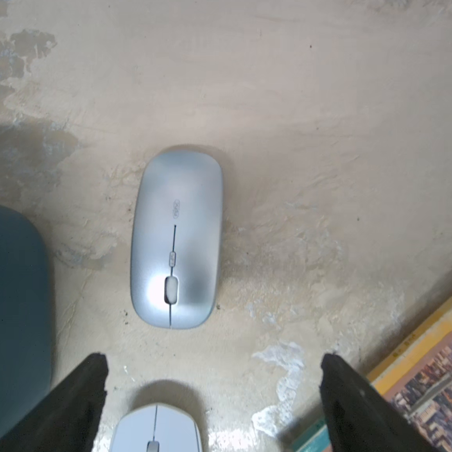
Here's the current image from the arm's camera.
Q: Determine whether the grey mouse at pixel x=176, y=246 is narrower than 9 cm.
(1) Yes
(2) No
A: 1
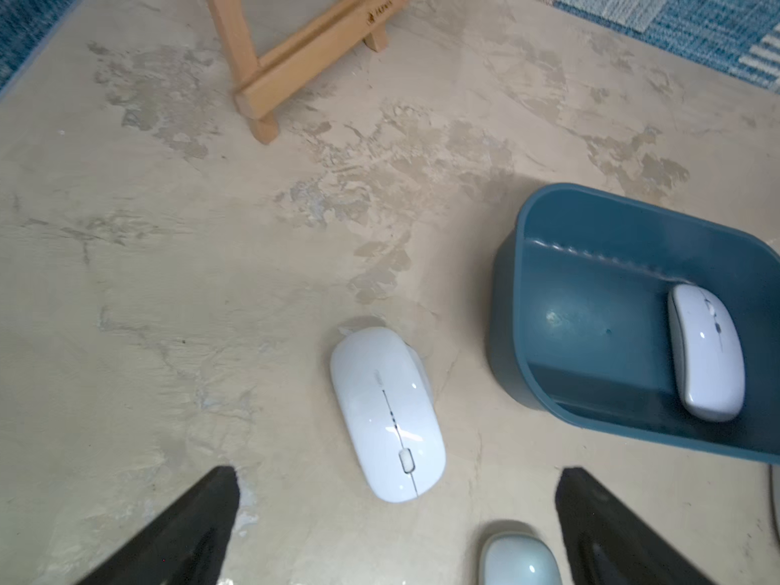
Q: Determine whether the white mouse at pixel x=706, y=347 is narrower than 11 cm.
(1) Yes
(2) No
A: 1
